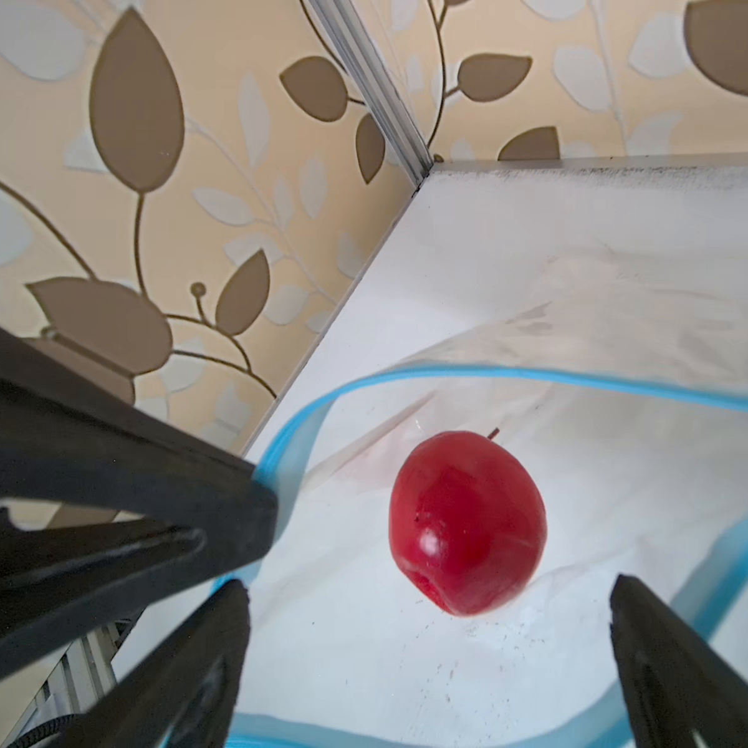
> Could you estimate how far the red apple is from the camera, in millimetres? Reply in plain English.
In this image, the depth of the red apple is roughly 147 mm.
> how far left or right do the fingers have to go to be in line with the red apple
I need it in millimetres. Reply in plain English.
Seen from the wrist camera, the red apple is offset from the fingertips by 14 mm to the right.
